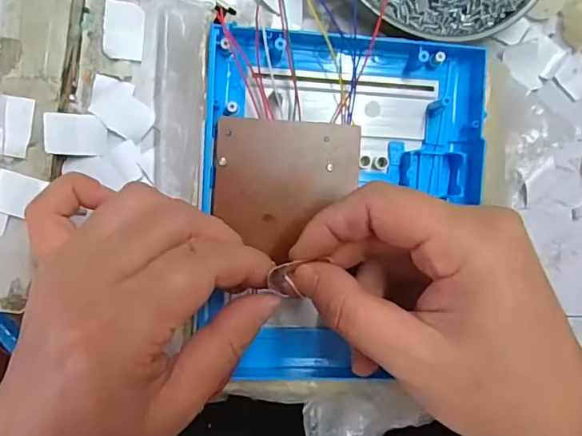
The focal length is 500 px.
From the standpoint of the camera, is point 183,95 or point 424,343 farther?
point 183,95

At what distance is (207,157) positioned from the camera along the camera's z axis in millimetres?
227

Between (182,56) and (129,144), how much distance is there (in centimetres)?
5.5

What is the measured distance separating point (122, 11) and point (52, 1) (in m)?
0.033

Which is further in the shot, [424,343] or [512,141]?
[512,141]

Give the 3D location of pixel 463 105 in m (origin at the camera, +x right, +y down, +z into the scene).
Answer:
(0.086, -0.056, 0.248)

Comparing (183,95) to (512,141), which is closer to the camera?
(183,95)

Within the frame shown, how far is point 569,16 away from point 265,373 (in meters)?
0.259

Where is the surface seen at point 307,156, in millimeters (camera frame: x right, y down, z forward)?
(8, -29, 237)

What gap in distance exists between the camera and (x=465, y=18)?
10.68 inches

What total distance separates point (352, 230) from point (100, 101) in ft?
0.508

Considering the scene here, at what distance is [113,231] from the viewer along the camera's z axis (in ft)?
0.610

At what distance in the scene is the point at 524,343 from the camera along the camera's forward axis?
163 millimetres

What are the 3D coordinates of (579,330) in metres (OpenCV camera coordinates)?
(0.175, 0.068, 0.303)

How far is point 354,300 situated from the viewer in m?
0.185

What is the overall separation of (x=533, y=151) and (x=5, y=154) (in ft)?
0.906

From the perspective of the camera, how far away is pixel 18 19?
24.3 cm

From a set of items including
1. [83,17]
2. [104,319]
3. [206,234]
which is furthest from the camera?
[83,17]

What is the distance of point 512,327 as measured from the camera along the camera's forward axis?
16.3cm

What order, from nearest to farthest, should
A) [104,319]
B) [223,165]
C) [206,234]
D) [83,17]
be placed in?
[104,319], [206,234], [223,165], [83,17]

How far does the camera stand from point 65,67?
9.79 inches

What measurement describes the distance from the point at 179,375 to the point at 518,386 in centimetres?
11.9

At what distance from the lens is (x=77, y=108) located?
0.256 m
